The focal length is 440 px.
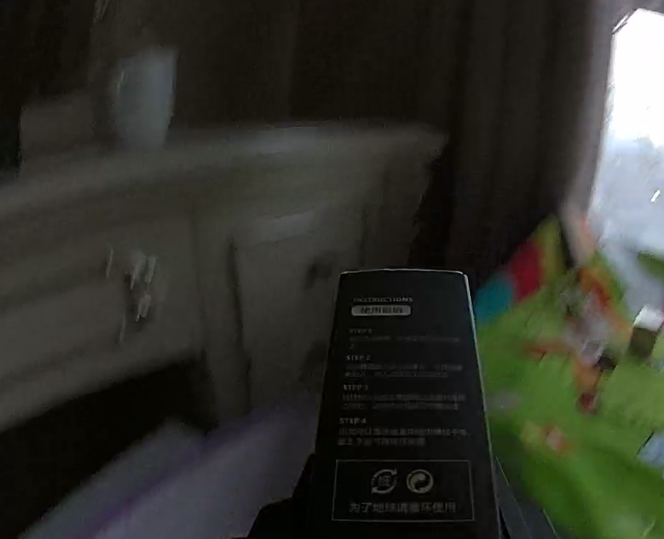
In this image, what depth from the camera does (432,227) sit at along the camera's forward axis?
636 millimetres

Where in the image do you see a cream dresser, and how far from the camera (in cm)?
[47, 256], 31.2 cm

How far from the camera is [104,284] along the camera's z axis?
357 mm

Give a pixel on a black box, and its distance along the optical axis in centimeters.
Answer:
[404,421], 9.2 centimeters

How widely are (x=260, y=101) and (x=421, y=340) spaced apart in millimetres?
854

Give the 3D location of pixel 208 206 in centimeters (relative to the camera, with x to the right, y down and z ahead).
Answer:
(-11.2, -5.9, 39.2)

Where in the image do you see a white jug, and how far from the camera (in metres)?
[145,97], 0.383 metres

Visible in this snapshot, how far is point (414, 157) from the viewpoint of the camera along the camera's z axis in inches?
22.69

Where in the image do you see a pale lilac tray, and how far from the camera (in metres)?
[134, 515], 0.252 metres

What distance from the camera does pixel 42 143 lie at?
55.9cm

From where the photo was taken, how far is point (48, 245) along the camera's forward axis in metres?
0.309

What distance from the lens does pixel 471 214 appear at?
605mm

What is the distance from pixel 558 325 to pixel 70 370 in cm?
50.4

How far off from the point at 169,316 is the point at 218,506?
184mm

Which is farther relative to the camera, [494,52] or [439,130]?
[439,130]

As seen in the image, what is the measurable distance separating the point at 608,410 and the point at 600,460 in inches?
3.23

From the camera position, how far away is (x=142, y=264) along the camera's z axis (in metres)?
0.374

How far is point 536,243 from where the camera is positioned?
455 mm

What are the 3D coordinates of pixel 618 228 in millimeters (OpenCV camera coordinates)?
(522, -97, 703)

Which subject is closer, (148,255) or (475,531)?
(475,531)

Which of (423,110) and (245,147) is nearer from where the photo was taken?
(245,147)
